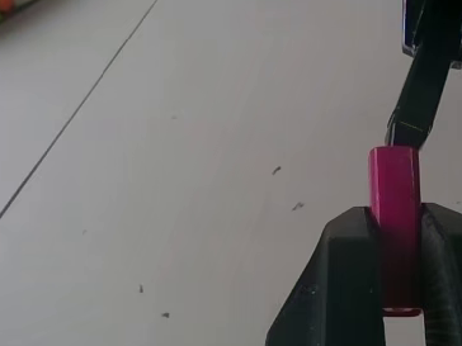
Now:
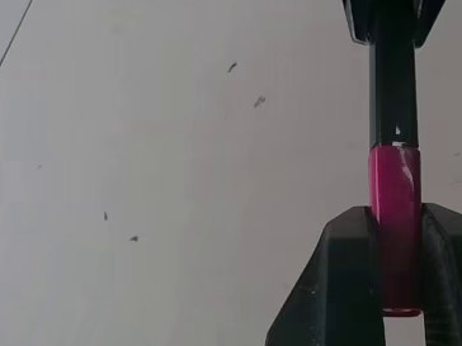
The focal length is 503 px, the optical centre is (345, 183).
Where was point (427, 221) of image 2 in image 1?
on the gripper
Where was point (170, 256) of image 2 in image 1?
[200, 331]
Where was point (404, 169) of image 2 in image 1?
moved
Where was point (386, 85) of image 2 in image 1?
moved
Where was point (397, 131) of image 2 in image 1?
moved
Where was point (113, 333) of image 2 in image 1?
out of view
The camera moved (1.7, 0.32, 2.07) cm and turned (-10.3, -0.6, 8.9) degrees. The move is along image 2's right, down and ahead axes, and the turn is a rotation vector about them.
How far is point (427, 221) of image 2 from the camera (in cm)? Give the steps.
Match in image 1: it moves with the camera, so can't triangulate
Estimated depth ≈ 9.0 cm
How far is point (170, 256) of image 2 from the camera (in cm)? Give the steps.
Match in image 1: (200, 331)
Lens distortion: small
Corrected for the turn = (200, 331) rotated by (10.3, 0.6, -8.9) degrees = (228, 256)
Shift in x = 228 - 170 = 58 px
Pixels from centre = 228 - 345 = -117 px
Depth = (focal length × move right - pixels from centre × move ahead) / shift = (503 × 1.7 - (-117) × 2.07) / 58 = (855.1 - (-242.19)) / 58 = 1097.29 / 58 = 18.9 cm
